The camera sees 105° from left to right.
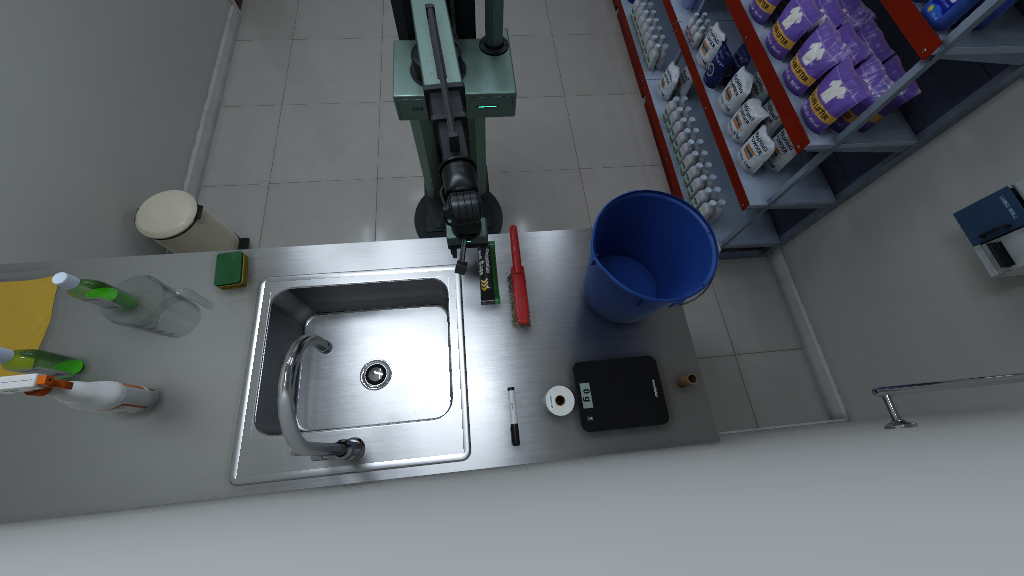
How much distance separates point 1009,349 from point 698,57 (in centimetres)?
169.2

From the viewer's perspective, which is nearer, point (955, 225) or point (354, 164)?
point (955, 225)

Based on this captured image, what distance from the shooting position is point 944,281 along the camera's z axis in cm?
140.4

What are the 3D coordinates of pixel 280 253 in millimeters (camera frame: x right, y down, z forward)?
(-643, -96, 1095)

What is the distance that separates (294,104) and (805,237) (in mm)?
3027

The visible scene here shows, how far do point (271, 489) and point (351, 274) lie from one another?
0.533 m

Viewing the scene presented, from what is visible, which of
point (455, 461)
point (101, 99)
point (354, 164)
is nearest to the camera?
point (455, 461)

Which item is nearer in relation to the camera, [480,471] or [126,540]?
[126,540]

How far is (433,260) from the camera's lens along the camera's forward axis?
3.644ft

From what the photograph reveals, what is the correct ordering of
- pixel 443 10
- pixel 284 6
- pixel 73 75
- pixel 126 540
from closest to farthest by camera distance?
pixel 126 540 → pixel 443 10 → pixel 73 75 → pixel 284 6

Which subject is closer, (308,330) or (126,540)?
(126,540)

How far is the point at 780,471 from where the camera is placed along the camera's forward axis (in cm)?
29.0

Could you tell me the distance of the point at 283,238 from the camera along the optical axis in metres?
2.122

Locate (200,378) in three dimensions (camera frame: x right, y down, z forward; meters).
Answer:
(-0.756, 0.220, 0.957)

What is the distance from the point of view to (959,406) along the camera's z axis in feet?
4.549

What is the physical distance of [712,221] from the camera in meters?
2.073

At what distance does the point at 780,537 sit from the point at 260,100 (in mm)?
3151

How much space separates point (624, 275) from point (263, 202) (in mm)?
2066

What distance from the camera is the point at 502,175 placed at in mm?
2356

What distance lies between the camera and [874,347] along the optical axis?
1672mm

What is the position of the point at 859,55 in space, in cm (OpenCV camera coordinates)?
(116.3, -77.8, 132.1)

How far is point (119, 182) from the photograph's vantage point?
171.9 centimetres

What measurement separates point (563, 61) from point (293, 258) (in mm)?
2445
